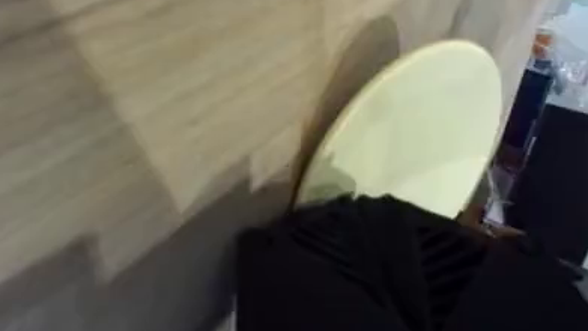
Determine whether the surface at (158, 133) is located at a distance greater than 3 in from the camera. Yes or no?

Yes

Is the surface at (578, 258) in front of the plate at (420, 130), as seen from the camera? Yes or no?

No

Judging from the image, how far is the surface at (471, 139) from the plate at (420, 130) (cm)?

2.9 cm

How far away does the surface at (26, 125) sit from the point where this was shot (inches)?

3.1 in

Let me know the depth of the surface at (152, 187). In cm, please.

11.3 cm

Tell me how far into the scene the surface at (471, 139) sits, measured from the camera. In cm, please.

23.5 cm

